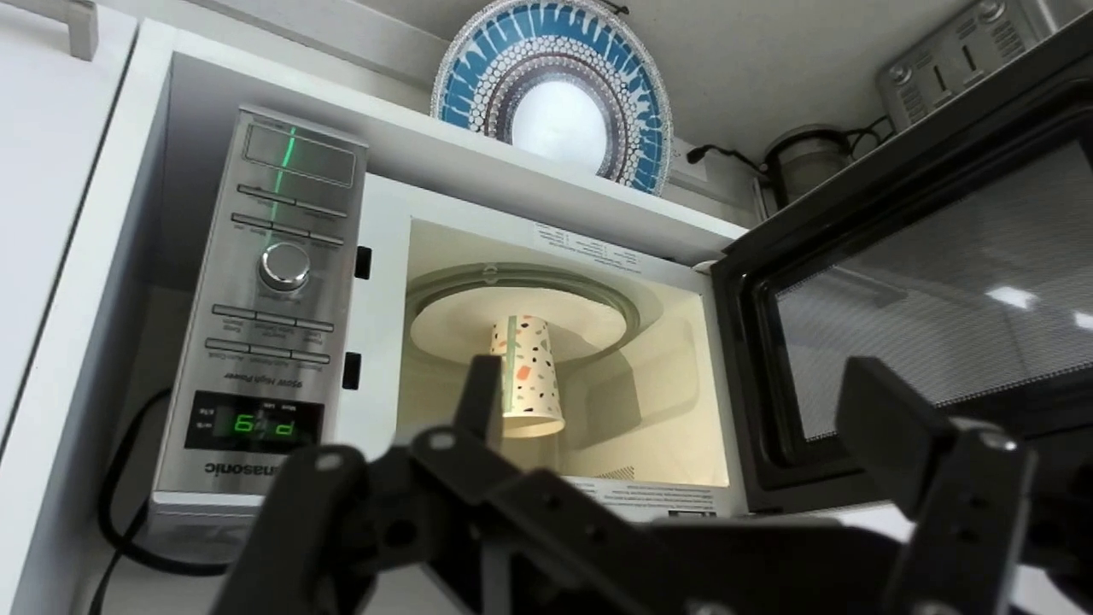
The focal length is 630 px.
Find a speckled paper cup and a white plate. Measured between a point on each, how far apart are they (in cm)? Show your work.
Speckled paper cup: at (538, 368), depth ≈ 63.4 cm
White plate: at (444, 319), depth ≈ 65.0 cm
Difference in the image plane ≈ 10.9 cm
Depth difference = 65.0 - 63.4 = 1.6 cm
Distance = √(difference in the image plane² + depth difference²) = √(10.9² + 1.6²) = 11.0 cm
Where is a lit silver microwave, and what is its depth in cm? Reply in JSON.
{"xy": [282, 317], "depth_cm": 38.2}
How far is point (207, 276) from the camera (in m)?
0.369
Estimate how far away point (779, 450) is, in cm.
55.2
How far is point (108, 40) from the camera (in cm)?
37.7
